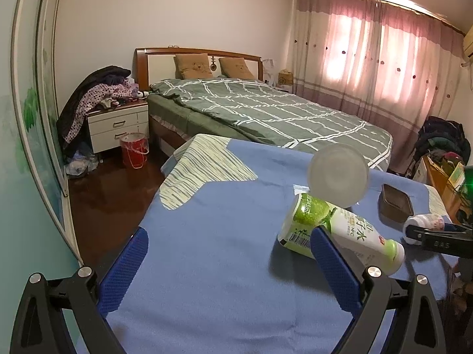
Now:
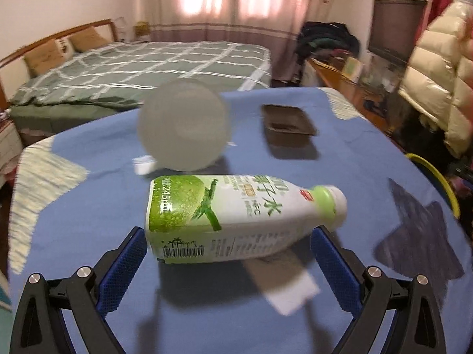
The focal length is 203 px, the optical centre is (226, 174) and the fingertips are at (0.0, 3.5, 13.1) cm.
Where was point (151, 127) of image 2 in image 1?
[314, 170]
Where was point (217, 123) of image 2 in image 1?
[358, 186]
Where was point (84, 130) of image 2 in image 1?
[260, 148]
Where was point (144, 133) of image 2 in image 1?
[310, 172]
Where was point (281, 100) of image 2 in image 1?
[396, 185]
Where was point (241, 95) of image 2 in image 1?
[371, 171]
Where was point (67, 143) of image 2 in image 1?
[244, 150]
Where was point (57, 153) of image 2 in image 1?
[232, 151]
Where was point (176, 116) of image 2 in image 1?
[329, 169]
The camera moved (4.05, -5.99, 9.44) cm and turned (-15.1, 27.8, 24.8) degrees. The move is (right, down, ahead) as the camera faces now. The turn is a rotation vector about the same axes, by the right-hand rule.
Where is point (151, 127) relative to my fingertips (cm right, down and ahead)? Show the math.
Match in image 1: (314, 170)
Lens distortion: too large to triangulate
Estimated depth ~ 18.1 cm
Right of the camera ~ -7.2 cm
Down from the camera ~ -4.5 cm
Offset = (right, down, depth) - fingertips = (-7.2, -4.5, 18.1) - (0.0, 3.5, 13.1) = (-7.2, -8.0, 5.0) cm
Between the fingers? no
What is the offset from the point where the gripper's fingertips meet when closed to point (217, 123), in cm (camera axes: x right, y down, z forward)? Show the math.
Match in image 1: (358, 186)
Lens distortion: too large to triangulate
Estimated depth ~ 18.6 cm
Right of the camera = (x - centre x) * depth / focal length = (217 - 226) * 18.6 / 203 = -0.8 cm
Down from the camera = (y - centre y) * depth / focal length = (123 - 174) * 18.6 / 203 = -4.7 cm
Offset = (right, down, depth) - fingertips = (-0.8, -4.7, 18.6) - (0.0, 3.5, 13.1) = (-0.8, -8.2, 5.5) cm
Between the fingers? no
